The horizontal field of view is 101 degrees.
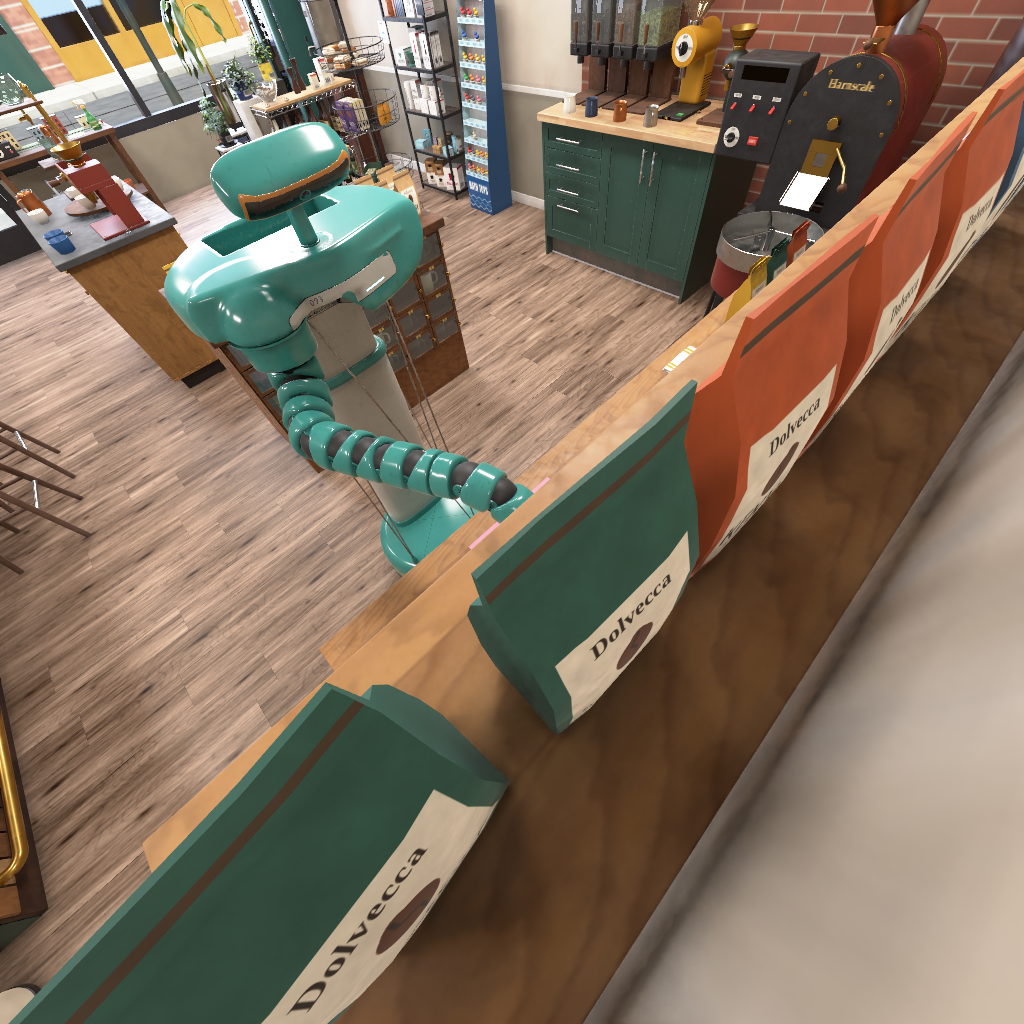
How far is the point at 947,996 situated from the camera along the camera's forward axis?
0.278 feet

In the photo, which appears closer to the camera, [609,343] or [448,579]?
[448,579]

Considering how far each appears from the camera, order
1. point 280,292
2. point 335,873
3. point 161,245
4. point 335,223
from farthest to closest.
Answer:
1. point 161,245
2. point 335,223
3. point 280,292
4. point 335,873

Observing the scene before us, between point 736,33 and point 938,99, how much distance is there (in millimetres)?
1019

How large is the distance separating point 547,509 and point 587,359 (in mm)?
2882

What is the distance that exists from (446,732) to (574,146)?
368.0 centimetres

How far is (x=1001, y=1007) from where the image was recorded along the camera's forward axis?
0.08 m

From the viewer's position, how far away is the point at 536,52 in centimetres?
318.0

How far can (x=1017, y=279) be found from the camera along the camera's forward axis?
43.6 cm

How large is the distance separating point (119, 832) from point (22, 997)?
41.2cm

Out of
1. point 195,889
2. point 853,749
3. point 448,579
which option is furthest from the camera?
point 448,579

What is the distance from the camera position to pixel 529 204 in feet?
13.45

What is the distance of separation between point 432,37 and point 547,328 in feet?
9.22

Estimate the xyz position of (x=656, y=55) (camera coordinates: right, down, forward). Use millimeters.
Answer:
(825, -2607, 2394)

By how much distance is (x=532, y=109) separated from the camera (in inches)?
137.12

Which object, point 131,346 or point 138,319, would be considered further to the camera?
point 131,346

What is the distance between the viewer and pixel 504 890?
0.22 m

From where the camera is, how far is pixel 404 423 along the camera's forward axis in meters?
1.58

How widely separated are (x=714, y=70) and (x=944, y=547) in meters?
3.65

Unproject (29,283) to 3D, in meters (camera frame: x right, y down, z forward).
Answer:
(-4.979, -2.358, 4.326)

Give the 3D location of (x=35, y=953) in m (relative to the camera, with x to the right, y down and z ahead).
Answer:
(-1.596, 1.479, 1.404)

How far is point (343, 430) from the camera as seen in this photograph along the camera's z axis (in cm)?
91.0

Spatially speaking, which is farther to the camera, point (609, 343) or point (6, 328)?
point (6, 328)
